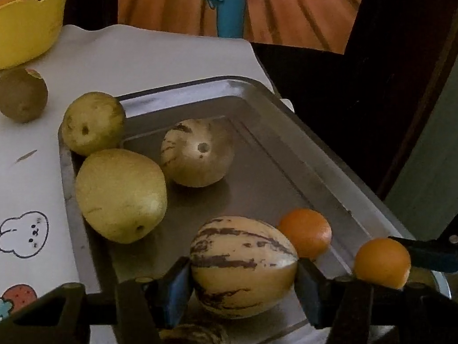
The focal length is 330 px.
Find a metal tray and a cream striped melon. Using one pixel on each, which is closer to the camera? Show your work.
Metal tray: at (284, 168), depth ~ 26.4 cm
Cream striped melon: at (244, 263), depth ~ 14.1 cm
Depths: 14.1 < 26.4
Closer: cream striped melon
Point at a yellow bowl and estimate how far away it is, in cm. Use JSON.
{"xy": [3, 37], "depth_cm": 29.0}
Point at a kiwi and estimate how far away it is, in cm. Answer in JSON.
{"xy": [21, 90], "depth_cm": 24.4}
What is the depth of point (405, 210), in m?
0.82
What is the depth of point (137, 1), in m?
0.64
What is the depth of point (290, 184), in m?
0.25
